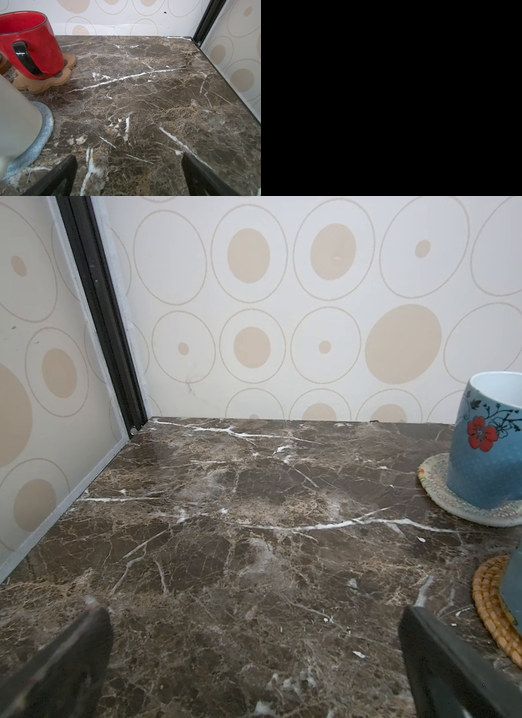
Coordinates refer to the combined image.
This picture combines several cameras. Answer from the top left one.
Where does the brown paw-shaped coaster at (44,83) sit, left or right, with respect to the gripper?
left
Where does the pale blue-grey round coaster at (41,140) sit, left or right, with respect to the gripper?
left
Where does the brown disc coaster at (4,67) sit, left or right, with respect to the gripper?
left
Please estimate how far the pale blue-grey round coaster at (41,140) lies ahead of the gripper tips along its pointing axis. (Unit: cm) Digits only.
5.3
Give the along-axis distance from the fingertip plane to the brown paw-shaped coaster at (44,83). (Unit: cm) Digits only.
14.5
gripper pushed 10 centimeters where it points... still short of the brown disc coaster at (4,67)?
yes
